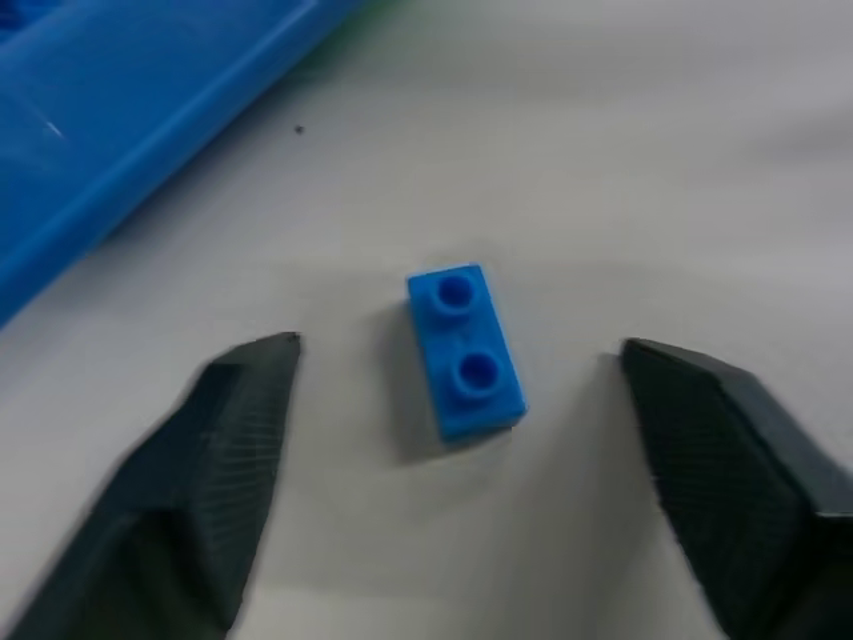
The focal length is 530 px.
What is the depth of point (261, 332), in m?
0.111
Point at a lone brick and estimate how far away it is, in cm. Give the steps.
Location: (461, 350)
Endpoints: (447, 269), (486, 433)
Size in the image = sqrt((486 - 447)**2 + (433 - 269)**2) = 169 px
Real size ~ 3.2 cm
Depth = focal length * real size / size in the image = 530 * 3.2 / 169 = 10.0 cm
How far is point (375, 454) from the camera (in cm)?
10.1
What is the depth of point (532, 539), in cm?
9.3
